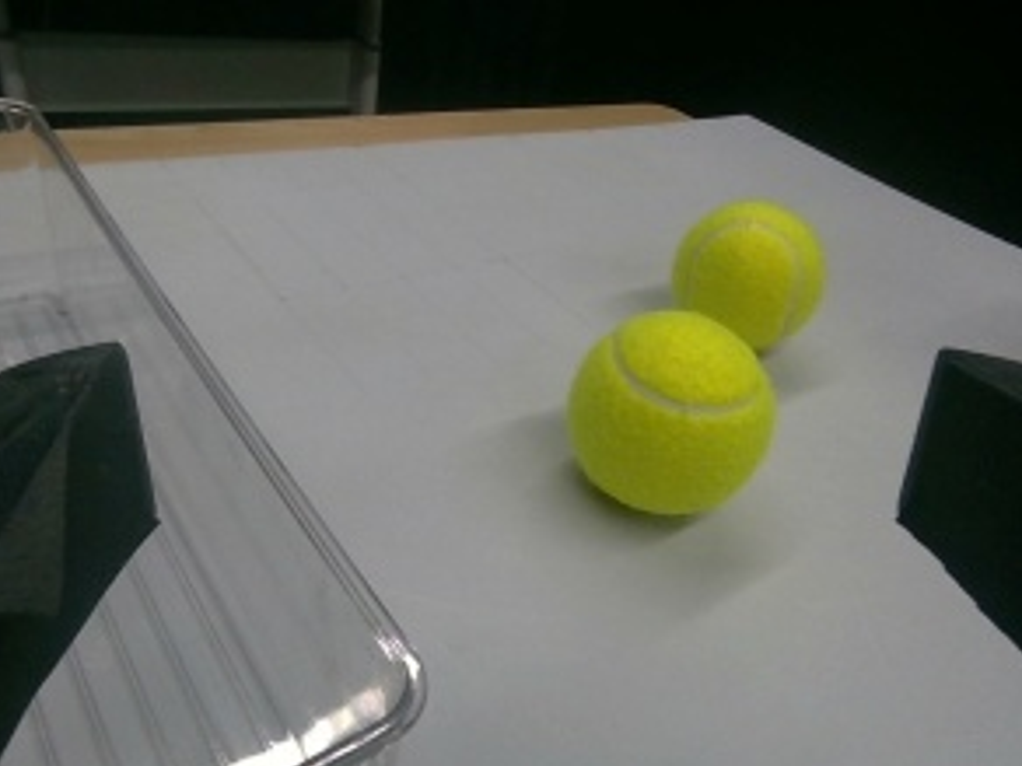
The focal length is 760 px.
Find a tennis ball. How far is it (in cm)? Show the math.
Pixel: (673, 410)
Endpoints: (585, 357), (754, 470)
Size in the image = sqrt((754 - 585)^2 + (470 - 357)^2) = 203 px
Physical size ≈ 6.3 cm
Depth = focal length * physical size / size in the image = 760 * 6.3 / 203 = 23.6 cm
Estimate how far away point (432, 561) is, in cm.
22.8
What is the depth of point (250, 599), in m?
0.206
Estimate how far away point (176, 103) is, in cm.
154.2
